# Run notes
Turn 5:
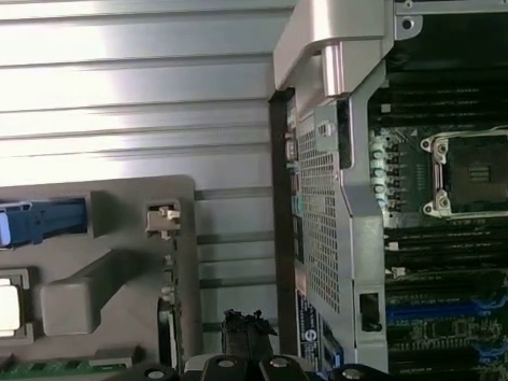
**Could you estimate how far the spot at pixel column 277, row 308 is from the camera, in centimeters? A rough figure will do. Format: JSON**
{"answer_cm": 38}

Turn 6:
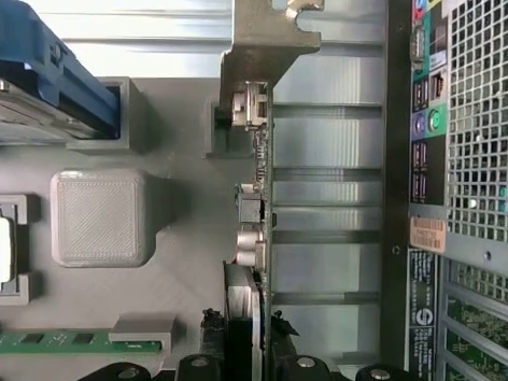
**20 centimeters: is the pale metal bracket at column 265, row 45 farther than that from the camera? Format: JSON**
{"answer": false}

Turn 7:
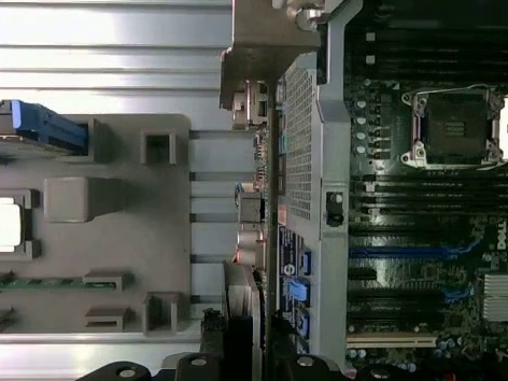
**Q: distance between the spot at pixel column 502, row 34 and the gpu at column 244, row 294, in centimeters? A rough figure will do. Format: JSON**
{"answer_cm": 40}

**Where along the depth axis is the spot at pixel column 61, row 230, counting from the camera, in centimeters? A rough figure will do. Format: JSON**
{"answer_cm": 39}

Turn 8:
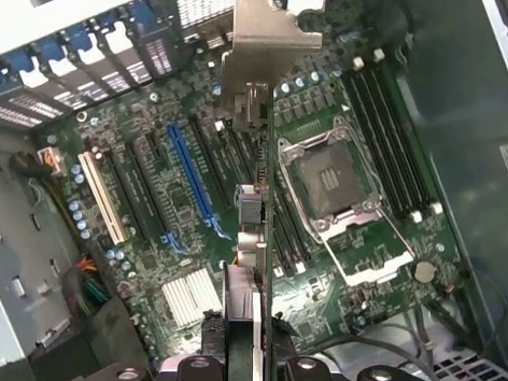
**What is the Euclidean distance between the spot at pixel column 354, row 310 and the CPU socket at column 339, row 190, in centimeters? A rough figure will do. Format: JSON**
{"answer_cm": 11}

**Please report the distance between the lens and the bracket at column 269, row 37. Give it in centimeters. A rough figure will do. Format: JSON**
{"answer_cm": 11}

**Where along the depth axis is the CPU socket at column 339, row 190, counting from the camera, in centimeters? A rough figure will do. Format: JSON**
{"answer_cm": 40}

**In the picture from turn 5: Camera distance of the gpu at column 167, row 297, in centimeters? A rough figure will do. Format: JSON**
{"answer_cm": 30}

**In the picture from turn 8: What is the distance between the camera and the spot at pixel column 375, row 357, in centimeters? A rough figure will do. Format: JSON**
{"answer_cm": 41}

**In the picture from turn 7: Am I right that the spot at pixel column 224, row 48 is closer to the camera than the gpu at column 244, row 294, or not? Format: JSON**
{"answer": false}

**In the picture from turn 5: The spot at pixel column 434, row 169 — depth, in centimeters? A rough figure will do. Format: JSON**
{"answer_cm": 37}

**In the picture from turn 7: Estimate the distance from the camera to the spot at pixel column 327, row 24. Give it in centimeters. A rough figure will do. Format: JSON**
{"answer_cm": 26}

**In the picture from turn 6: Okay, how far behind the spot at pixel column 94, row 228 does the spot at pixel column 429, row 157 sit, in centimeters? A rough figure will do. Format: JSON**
{"answer_cm": 12}

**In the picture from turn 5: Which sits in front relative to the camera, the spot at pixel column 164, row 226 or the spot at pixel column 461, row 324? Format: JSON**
{"answer": "spot at pixel column 164, row 226"}

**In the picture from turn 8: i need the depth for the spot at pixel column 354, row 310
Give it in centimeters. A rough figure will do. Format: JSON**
{"answer_cm": 40}

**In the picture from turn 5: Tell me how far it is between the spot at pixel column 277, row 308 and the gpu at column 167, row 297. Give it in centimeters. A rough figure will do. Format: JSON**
{"answer_cm": 12}

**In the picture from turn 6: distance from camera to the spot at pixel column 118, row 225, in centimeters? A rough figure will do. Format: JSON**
{"answer_cm": 12}

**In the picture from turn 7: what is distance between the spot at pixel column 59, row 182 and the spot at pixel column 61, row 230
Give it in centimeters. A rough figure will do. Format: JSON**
{"answer_cm": 16}

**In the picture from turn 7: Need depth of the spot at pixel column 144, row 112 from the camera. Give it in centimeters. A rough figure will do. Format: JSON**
{"answer_cm": 40}

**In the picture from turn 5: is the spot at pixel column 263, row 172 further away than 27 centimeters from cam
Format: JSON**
{"answer": true}

